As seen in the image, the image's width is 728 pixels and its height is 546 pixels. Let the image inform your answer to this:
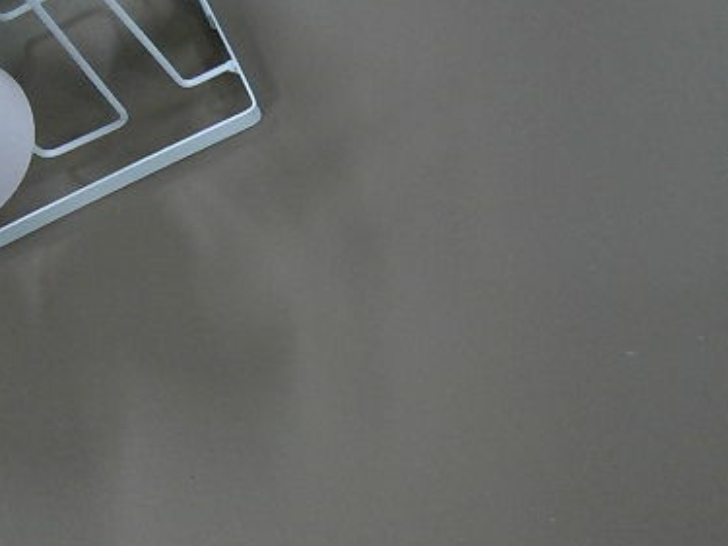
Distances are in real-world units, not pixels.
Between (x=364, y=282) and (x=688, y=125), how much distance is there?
17.0 cm

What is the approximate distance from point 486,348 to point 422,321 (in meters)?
0.03

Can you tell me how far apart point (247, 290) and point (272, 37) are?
0.422ft

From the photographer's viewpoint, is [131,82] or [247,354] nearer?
[247,354]

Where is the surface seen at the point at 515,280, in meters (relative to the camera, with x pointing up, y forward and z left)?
(-0.004, 0.411, -0.069)

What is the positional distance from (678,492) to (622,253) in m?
0.11

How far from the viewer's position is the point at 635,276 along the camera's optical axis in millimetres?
407

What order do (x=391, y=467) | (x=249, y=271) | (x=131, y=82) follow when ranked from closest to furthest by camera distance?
(x=391, y=467), (x=249, y=271), (x=131, y=82)

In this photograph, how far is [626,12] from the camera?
17.32 inches

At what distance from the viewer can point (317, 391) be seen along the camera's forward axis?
0.41 m

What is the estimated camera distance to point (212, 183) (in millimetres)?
435

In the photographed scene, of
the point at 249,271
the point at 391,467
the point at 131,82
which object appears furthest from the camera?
the point at 131,82

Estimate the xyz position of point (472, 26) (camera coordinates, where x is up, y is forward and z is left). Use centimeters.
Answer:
(12.1, 44.5, -5.3)

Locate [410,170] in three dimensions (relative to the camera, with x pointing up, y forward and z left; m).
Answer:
(0.049, 0.429, -0.022)

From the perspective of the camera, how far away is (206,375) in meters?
0.41

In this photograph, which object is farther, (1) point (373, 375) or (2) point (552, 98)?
(2) point (552, 98)

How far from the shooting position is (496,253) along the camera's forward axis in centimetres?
41.5

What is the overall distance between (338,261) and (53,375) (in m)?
0.14

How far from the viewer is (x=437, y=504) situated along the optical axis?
0.39m

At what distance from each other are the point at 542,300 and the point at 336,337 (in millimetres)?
95

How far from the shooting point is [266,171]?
0.43 metres

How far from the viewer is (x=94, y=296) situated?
0.43 metres
